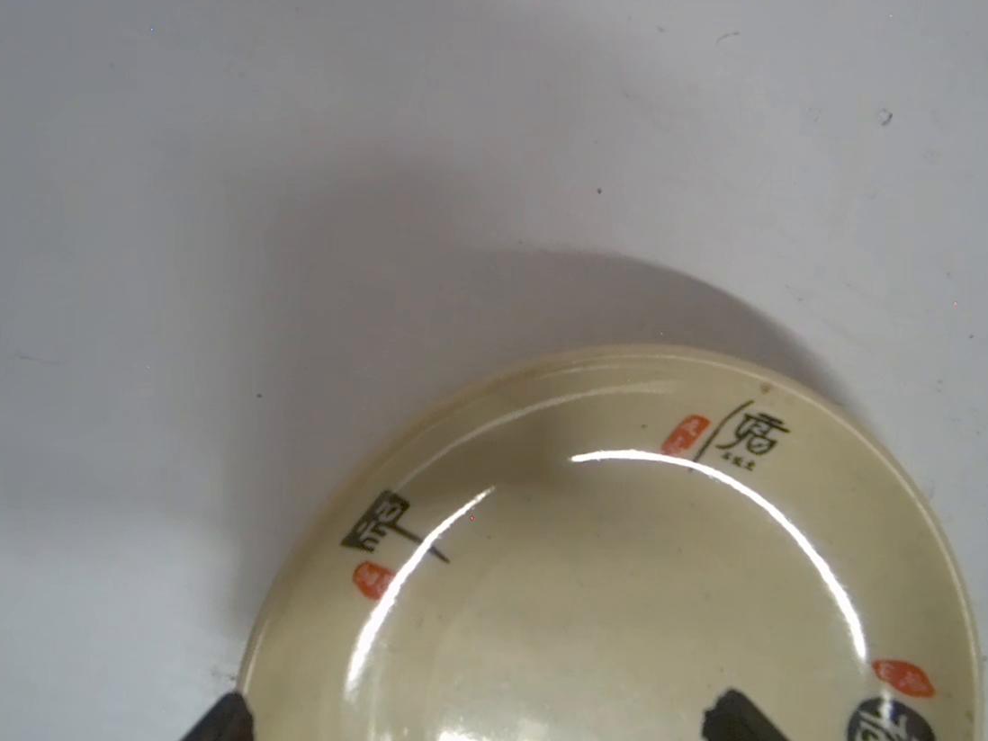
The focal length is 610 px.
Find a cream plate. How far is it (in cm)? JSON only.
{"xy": [635, 532], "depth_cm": 13.3}
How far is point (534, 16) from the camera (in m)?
0.12
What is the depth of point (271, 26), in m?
0.12
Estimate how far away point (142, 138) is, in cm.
11.7
